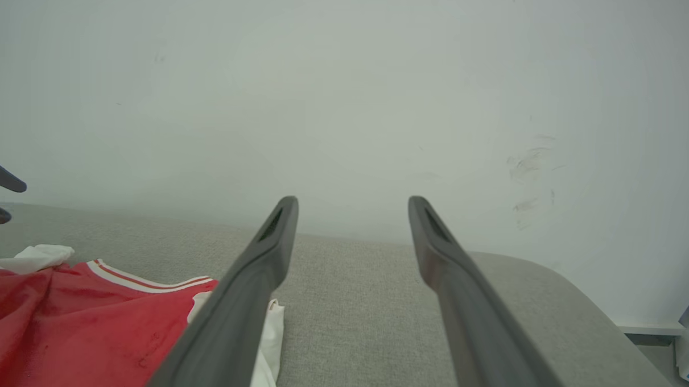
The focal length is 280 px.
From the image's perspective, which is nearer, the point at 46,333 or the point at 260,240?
the point at 260,240

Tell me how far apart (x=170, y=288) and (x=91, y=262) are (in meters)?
0.11

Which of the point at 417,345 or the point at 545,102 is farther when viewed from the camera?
the point at 545,102

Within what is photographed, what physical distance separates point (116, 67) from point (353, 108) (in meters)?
0.47

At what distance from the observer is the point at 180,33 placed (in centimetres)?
50.6

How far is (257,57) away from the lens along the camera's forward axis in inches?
20.16

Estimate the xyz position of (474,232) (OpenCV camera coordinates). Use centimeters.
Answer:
(28.9, 8.6, 60.9)

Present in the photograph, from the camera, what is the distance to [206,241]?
0.40 metres

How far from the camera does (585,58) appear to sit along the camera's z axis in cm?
47.4

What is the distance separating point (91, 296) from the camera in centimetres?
27.8

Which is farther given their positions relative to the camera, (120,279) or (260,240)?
(120,279)

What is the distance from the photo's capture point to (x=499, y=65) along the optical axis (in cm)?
48.8

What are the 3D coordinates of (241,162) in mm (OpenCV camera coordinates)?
(-215, -66, 586)

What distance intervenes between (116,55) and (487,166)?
76.6 centimetres

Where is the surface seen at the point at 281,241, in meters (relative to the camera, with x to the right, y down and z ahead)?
(-0.020, 0.015, 0.089)

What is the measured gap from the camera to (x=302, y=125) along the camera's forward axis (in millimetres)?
550

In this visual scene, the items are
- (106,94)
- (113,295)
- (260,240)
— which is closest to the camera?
(260,240)

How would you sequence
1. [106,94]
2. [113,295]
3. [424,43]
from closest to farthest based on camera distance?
[113,295] < [424,43] < [106,94]

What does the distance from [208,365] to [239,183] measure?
585 millimetres

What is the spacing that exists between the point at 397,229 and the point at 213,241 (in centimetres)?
37.6

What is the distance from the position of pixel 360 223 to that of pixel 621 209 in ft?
1.86

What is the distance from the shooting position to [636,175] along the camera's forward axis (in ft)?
1.77

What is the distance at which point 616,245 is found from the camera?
601mm
